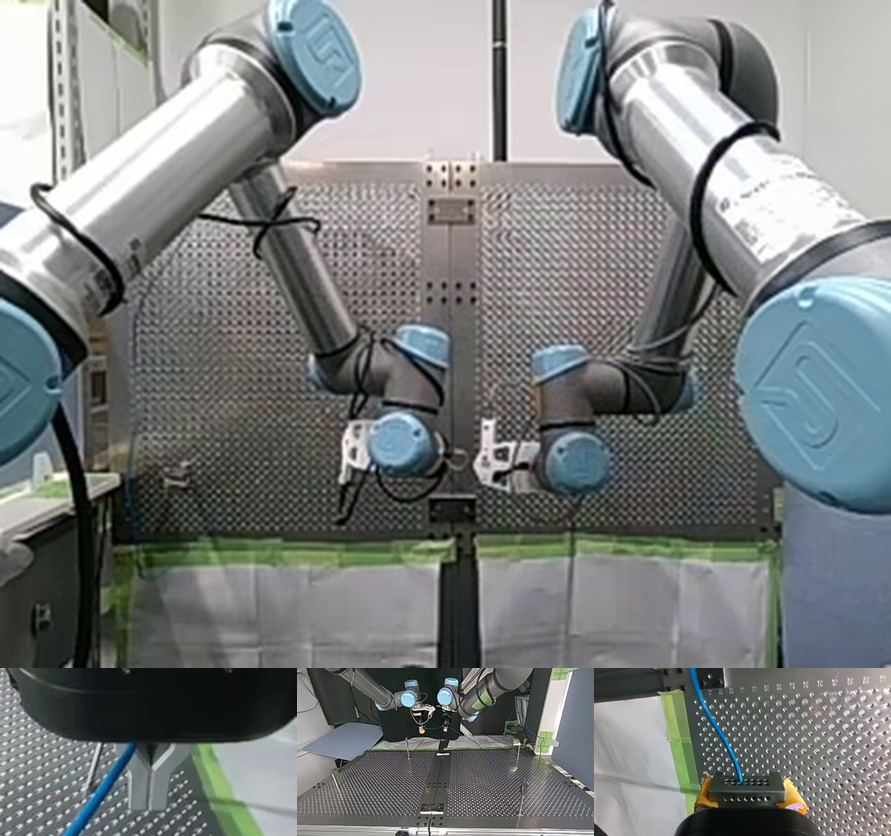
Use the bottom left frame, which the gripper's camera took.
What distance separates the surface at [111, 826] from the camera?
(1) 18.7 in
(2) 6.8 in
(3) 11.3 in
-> (1) 18.7 in
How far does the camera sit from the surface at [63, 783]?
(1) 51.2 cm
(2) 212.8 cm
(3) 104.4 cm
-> (1) 51.2 cm
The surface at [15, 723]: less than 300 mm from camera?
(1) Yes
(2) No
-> (2) No
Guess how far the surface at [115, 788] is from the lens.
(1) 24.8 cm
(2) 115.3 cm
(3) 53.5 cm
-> (3) 53.5 cm
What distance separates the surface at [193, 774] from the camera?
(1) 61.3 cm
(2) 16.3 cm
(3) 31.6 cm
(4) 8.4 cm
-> (1) 61.3 cm
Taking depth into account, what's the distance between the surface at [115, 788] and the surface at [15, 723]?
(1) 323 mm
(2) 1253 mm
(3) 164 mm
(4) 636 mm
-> (3) 164 mm
